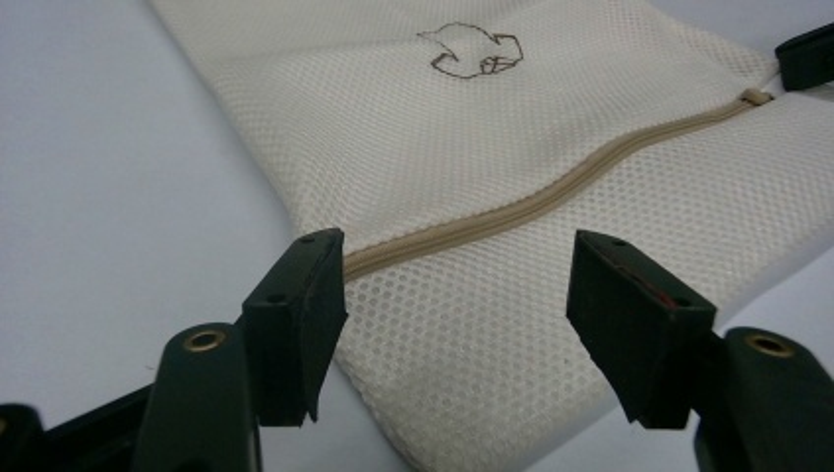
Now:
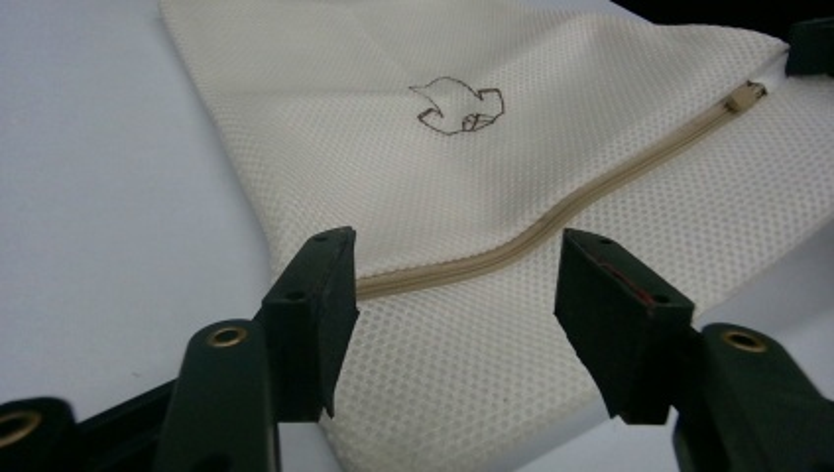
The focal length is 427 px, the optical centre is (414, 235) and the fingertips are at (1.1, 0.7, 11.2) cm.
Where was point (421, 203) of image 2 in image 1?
[445, 154]
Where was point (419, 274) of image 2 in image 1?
[455, 229]
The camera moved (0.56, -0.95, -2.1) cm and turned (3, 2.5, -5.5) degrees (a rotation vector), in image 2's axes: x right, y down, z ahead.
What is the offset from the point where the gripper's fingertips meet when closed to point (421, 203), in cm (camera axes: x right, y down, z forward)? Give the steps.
Same point in image 1: (445, 154)
Lens distortion: small
With the camera's turn undone = (445, 154) rotated by (-3, -2.5, 5.5) degrees = (433, 180)
Disparity in y = 180 − 203 = -23 px
Pixels from centre = 180 − 235 = -55 px
Depth = (focal length × move down − pixels from centre × move ahead) / disparity = (427 × (-0.95) − (-55) × (-2.1)) / (-23) = (-405.65 − 115.5) / (-23) = -521.15 / (-23) = 22.7 cm
Right of the camera = (x − centre x) × depth / focal length = (421 − 414) × 22.7 / 427 = 0.4 cm
Down from the camera = (y − centre y) × depth / focal length = (203 − 235) × 22.7 / 427 = -1.7 cm
Offset = (right, down, depth) − fingertips = (0.4, -1.7, 22.7) − (1.1, 0.7, 11.2) = (-0.7, -2.4, 11.5) cm
Would closing now pinch that exact spot? no
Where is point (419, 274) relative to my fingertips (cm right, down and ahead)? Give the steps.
Same point in image 1: (455, 229)
Lens distortion: small
With the camera's turn undone = (455, 229) rotated by (-3, -2.5, 5.5) degrees = (436, 254)
Disparity in y = 254 − 274 = -20 px
Pixels from centre = 254 − 235 = 19 px
Depth = (focal length × move down − pixels from centre × move ahead) / disparity = (427 × (-0.95) − 19 × (-2.1)) / (-20) = (-405.65 − (-39.9)) / (-20) = -365.75 / (-20) = 18.3 cm
Right of the camera = (x − centre x) × depth / focal length = (419 − 414) × 18.3 / 427 = 0.2 cm
Down from the camera = (y − centre y) × depth / focal length = (274 − 235) × 18.3 / 427 = 1.7 cm
Offset = (right, down, depth) − fingertips = (0.2, 1.7, 18.3) − (1.1, 0.7, 11.2) = (-0.9, 1.0, 7.1) cm
Would closing now pinch that exact spot? no
